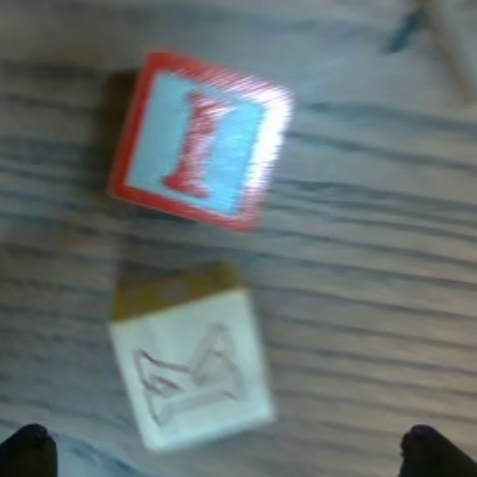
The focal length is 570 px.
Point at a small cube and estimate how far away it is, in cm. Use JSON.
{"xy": [185, 332], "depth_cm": 11.7}
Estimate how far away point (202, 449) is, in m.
0.155
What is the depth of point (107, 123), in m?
0.136
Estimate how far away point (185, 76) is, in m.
0.107
